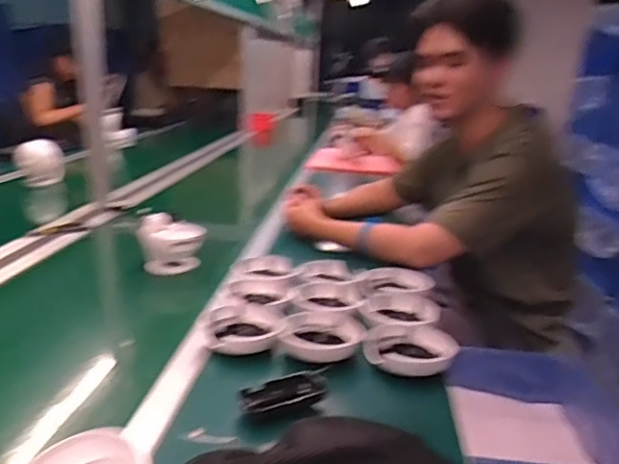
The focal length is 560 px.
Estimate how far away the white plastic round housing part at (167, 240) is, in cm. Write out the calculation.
Edge pixels: (136, 234), (206, 234)
True size ≈ 14.2 cm
Apparent size = 206 - 136 = 70 px
Depth = focal length · true size / apparent size = 560 · 14.2 / 70 = 113.6 cm
